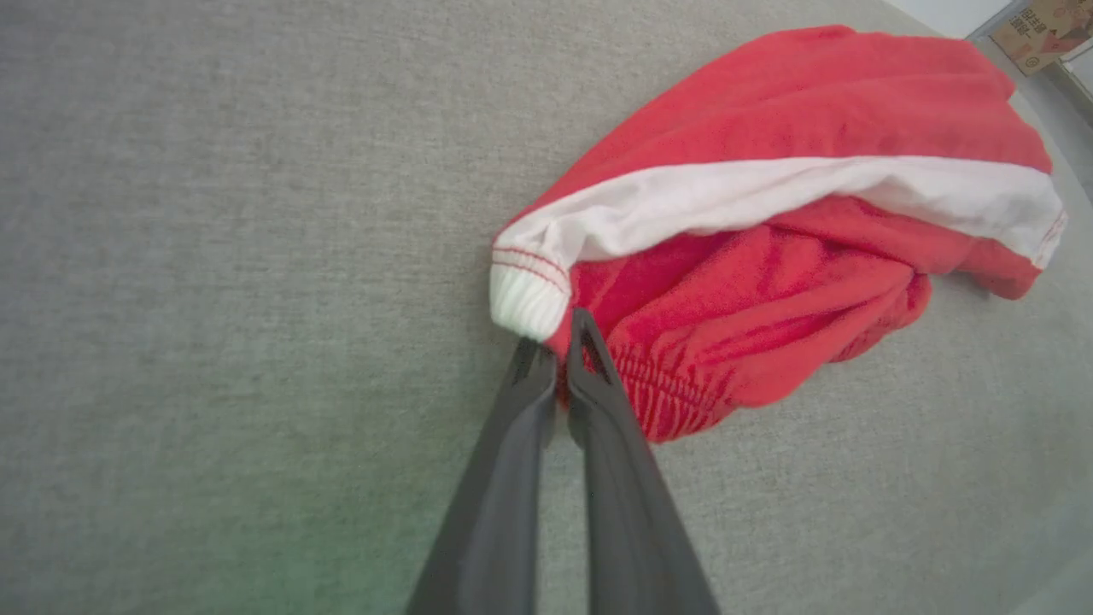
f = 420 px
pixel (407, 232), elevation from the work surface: 0cm
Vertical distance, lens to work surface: 12cm
